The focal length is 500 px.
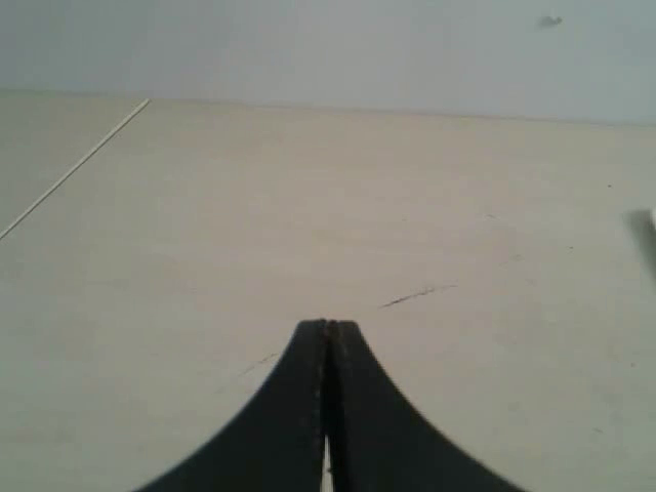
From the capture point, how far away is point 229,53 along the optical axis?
660 millimetres

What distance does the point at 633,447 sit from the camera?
290 mm

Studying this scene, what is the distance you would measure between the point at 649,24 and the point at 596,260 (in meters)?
0.324

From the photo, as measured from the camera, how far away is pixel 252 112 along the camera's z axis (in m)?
0.685

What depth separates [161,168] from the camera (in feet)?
1.828

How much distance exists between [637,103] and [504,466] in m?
0.529

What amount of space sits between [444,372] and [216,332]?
15.9cm

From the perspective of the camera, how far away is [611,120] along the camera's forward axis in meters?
0.645

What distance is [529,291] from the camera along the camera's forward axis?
395 millimetres

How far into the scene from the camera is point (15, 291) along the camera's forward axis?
0.397 metres

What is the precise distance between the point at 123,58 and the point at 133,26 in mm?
51

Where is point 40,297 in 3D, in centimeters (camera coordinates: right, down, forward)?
(-22.0, 5.7, 39.1)

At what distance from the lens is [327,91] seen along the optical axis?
67.4 cm

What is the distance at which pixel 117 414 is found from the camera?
30.8 centimetres

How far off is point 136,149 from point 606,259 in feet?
1.647

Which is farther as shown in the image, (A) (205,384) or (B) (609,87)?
(B) (609,87)

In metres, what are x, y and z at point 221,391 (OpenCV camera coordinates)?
(-0.066, 0.107, 0.322)

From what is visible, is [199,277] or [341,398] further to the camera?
[199,277]

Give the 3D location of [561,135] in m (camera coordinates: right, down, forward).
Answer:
(0.286, -0.106, 0.620)

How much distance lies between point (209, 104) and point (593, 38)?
1.603ft

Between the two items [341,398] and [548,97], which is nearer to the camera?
[341,398]

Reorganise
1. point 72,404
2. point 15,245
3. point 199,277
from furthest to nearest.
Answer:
point 15,245
point 199,277
point 72,404

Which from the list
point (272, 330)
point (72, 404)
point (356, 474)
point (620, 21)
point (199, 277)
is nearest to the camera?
point (356, 474)
